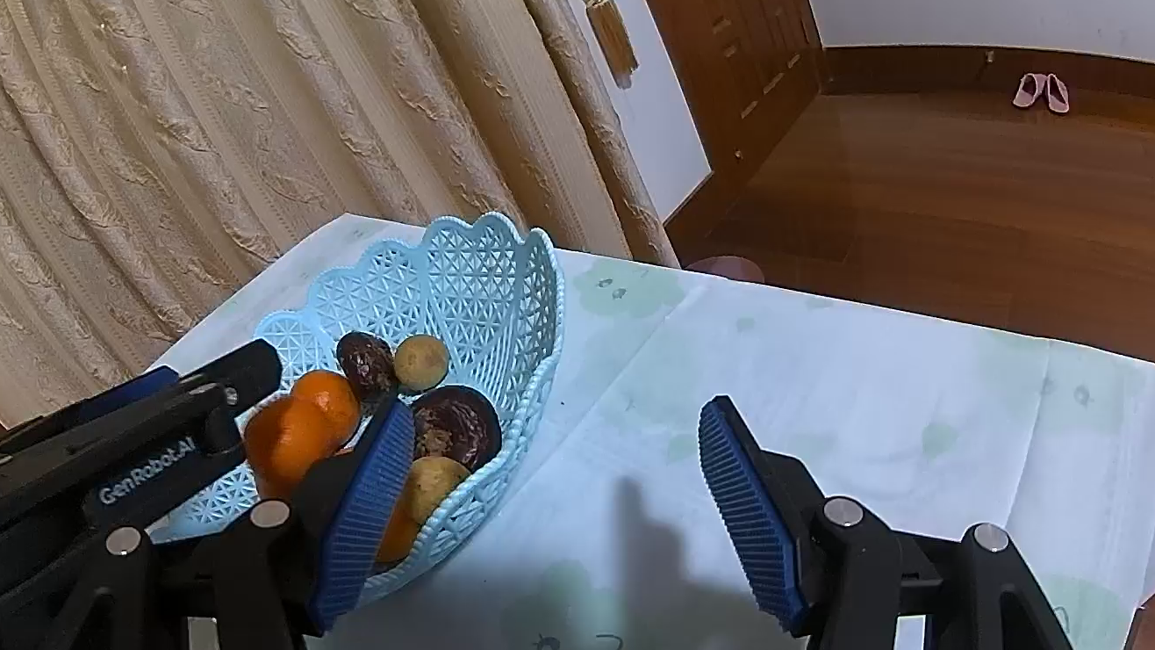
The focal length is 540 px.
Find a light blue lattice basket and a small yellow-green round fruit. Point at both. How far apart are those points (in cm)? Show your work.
Light blue lattice basket: pixel (481, 286), depth ≈ 25.9 cm
Small yellow-green round fruit: pixel (423, 358), depth ≈ 24.4 cm
Difference in the image plane ≈ 4.2 cm
Depth difference = 25.9 − 24.4 = 1.5 cm
Straight-line distance = √(difference in the image plane² + depth difference²) = √(4.2² + 1.5²) = 4.5 cm
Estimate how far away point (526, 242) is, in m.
0.220
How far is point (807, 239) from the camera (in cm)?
138.2
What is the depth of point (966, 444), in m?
0.117
